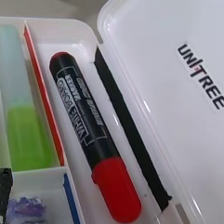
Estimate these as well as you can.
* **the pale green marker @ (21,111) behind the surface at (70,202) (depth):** 2.8 cm.
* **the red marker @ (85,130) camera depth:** 21.0 cm.
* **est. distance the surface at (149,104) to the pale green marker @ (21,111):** 7.6 cm.
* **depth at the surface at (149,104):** 22.5 cm.
